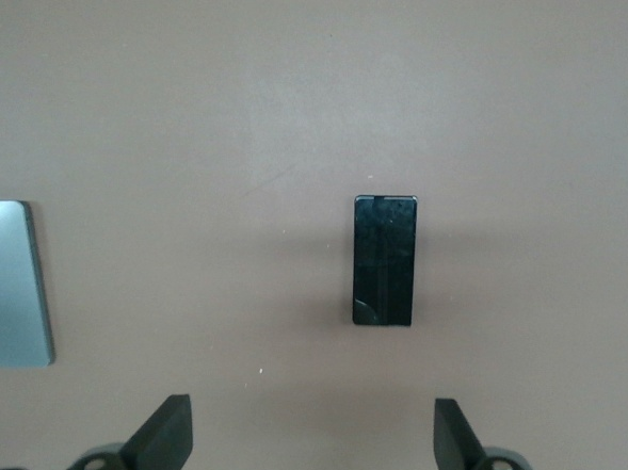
Depth aside, aligning with the phone located at x=385, y=217 needs a move of 61 mm to the right and 68 mm up.
